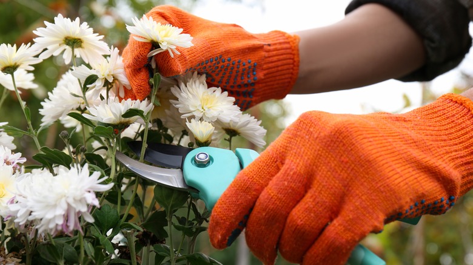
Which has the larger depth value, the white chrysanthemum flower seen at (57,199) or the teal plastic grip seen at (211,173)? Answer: The teal plastic grip.
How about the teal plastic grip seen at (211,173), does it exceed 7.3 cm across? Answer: No.
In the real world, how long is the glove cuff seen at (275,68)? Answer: 9.0 cm.
